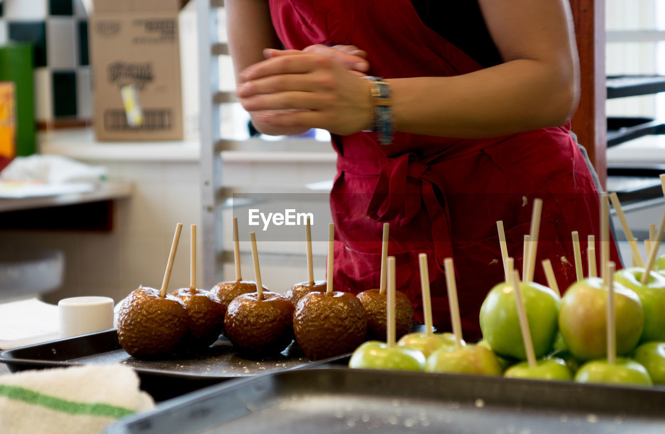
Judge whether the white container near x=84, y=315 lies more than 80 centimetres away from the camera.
yes
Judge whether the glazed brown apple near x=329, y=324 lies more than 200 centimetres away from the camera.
no
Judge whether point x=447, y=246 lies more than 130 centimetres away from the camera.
yes
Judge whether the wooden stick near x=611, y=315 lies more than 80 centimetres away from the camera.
yes
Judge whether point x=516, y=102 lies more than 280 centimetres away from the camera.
no
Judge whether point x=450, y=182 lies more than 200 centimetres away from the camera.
no
